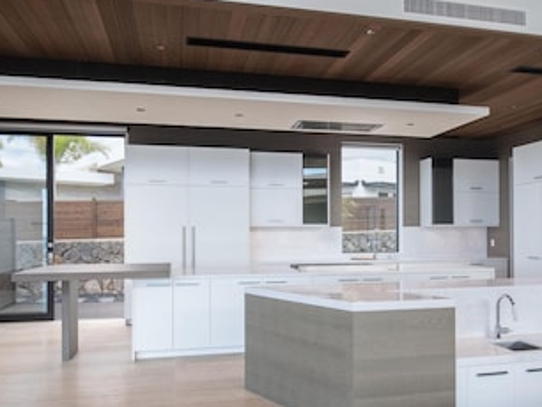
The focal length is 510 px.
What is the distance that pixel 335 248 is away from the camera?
7310 mm

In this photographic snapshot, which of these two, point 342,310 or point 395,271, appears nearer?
point 342,310

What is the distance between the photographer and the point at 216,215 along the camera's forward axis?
659cm

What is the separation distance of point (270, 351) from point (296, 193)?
12.6 ft

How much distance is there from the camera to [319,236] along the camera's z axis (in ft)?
24.0

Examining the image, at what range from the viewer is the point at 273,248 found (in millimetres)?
7166

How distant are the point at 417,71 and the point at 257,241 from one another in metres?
3.20

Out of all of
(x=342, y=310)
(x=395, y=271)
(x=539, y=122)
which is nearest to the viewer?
(x=342, y=310)

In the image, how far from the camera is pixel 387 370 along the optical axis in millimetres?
2516

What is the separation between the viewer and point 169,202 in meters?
6.51

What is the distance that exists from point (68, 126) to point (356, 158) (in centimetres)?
398

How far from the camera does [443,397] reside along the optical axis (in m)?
2.57

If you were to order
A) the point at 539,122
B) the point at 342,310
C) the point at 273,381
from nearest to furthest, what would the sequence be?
the point at 342,310, the point at 273,381, the point at 539,122

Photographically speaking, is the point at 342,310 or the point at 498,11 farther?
the point at 498,11

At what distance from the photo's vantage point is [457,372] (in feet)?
8.67

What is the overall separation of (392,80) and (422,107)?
42cm

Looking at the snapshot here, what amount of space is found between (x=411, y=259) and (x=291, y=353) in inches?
193

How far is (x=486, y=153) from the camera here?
312 inches

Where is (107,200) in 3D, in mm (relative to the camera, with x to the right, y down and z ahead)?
(-2223, -15, 7252)

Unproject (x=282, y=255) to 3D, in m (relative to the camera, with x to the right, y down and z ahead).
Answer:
(0.19, 0.75, 7.19)

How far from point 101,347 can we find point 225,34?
333 cm

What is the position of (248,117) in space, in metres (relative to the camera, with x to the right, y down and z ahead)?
(-0.22, -0.93, 5.75)
